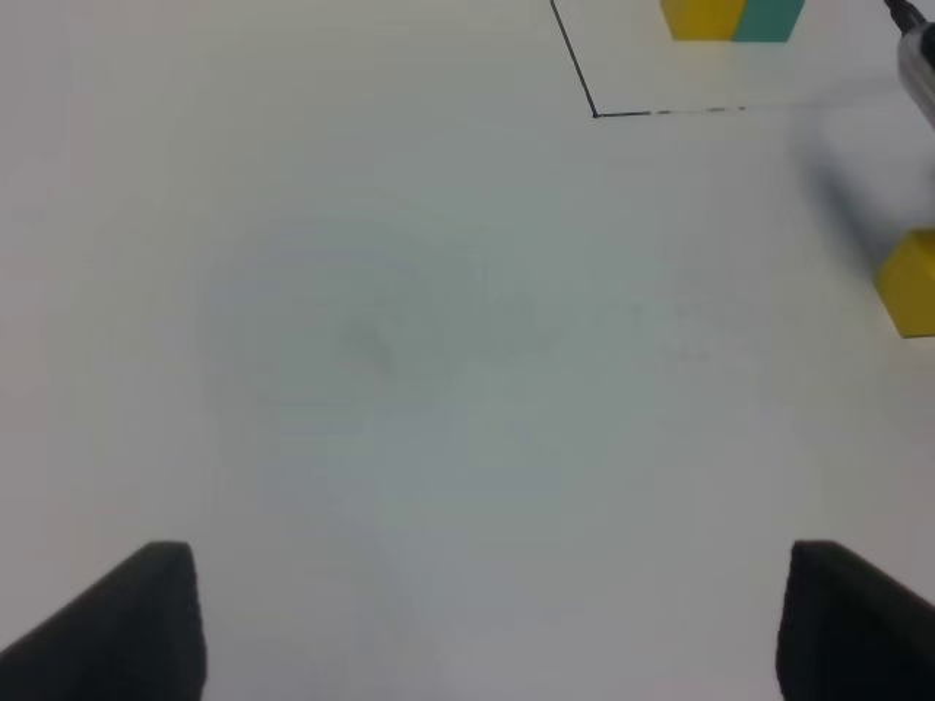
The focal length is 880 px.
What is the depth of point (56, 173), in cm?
44.5
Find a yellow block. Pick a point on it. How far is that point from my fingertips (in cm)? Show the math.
Where the fingertips would meet: pixel (499, 572), depth ~ 12.4 cm
Yellow block: pixel (907, 276), depth ~ 43.3 cm
Ahead = object depth - fingertip depth = 43.3 - 12.4 = 30.9 cm
Right of the fingertips ~ 20.6 cm
Down from the fingertips ~ -6.9 cm
Straight-line distance = sqrt(ahead**2 + right**2 + down**2) = sqrt(30.9**2 + 20.6**2 + (-6.9)**2) = 37.8 cm
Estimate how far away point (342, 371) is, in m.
0.40
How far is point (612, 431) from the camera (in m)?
0.40
